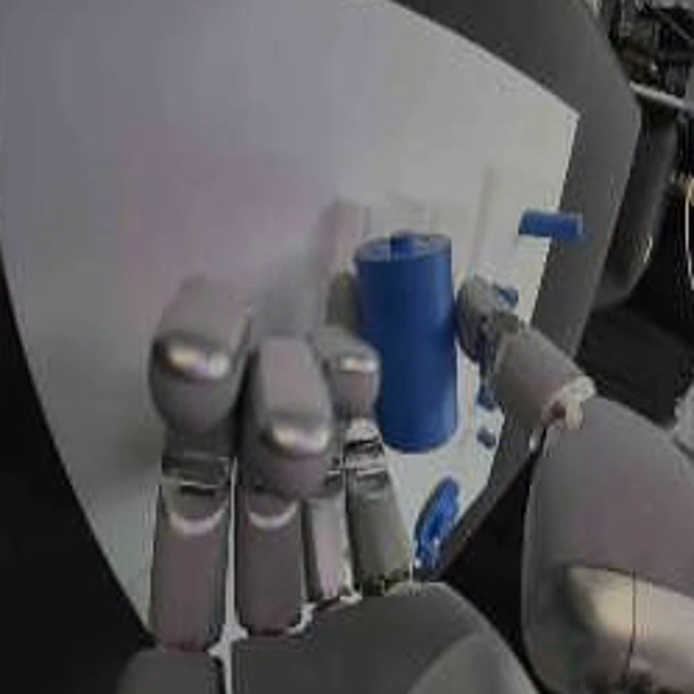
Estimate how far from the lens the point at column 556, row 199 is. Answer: ~0.302 m.
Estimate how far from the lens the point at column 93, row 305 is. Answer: ~0.098 m.
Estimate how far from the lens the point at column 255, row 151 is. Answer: ~0.117 m.
